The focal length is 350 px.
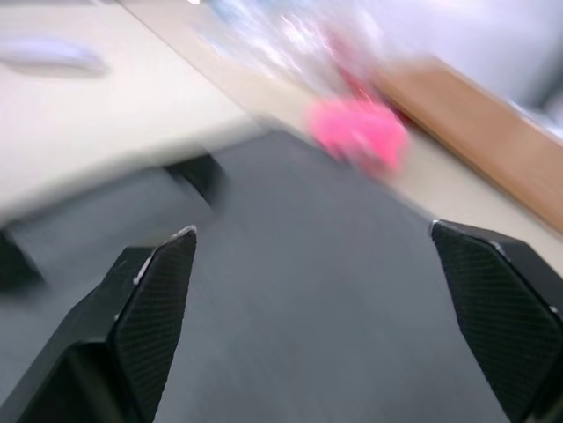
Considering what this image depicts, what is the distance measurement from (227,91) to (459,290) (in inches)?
15.29

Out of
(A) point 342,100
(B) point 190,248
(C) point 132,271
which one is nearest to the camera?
(C) point 132,271

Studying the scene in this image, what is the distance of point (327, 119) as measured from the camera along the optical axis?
363 mm

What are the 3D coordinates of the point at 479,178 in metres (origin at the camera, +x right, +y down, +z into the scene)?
(0.221, -0.032, 0.384)

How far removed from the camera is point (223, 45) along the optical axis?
20.17 inches

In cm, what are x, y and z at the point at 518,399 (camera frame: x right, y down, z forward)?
(4.5, 3.7, 6.5)

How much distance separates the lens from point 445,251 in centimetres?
9.4

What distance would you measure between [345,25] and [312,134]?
8.00 inches

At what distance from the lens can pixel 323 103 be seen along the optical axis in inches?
17.28

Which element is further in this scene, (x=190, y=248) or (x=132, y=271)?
(x=190, y=248)

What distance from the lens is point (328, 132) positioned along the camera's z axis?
357 mm

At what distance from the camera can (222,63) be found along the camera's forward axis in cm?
47.0

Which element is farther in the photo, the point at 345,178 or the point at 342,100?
the point at 342,100

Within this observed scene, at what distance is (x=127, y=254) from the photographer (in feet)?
0.240

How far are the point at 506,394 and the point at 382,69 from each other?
1.474 feet

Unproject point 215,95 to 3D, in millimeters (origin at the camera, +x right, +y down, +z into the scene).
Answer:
(-80, -133, 411)

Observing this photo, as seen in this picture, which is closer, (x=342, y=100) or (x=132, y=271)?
(x=132, y=271)

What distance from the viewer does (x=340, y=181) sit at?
0.315 m

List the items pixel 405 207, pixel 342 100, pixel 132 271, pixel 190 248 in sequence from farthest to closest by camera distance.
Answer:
1. pixel 342 100
2. pixel 405 207
3. pixel 190 248
4. pixel 132 271

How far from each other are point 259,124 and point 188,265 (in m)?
0.299

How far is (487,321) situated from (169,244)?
73 mm

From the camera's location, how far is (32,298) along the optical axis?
190 millimetres
